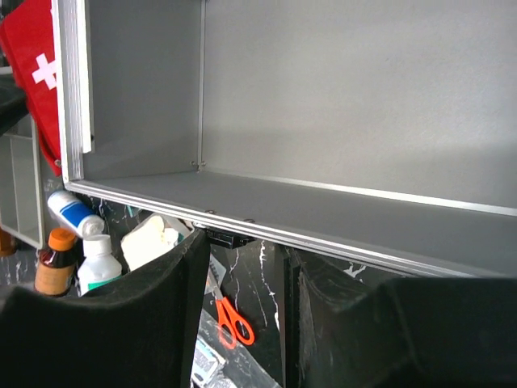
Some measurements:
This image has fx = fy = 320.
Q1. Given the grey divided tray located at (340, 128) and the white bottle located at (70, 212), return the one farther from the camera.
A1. The white bottle.

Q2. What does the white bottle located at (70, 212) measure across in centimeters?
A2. Around 3.3 cm.

